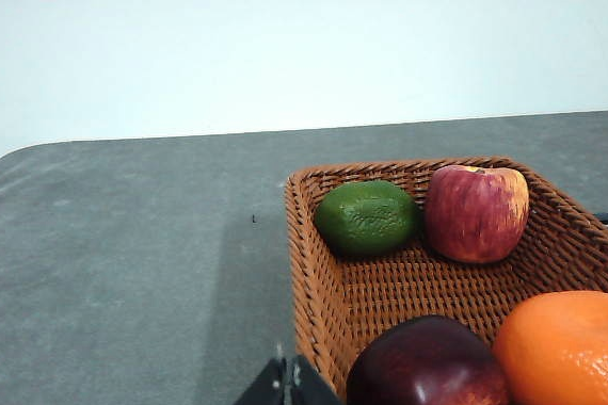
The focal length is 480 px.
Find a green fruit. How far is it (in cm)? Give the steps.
Pixel: (366, 217)
Opposite edges: (325, 238), (410, 195)
Span in the image = √((410 − 325)² + (238 − 195)²) = 95 px
Actual span ≈ 7.3 cm
Distance from the camera = focal length × actual span / span in the image = 480 × 7.3 / 95 = 36.9 cm
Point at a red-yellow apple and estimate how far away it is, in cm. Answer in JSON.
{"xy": [477, 212], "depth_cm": 33.0}
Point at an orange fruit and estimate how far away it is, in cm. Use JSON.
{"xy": [562, 362], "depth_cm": 20.8}
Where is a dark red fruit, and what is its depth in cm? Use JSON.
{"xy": [429, 384], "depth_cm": 19.7}
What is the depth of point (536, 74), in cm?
70.7
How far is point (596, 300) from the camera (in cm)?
23.1
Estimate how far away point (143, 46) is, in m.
0.666
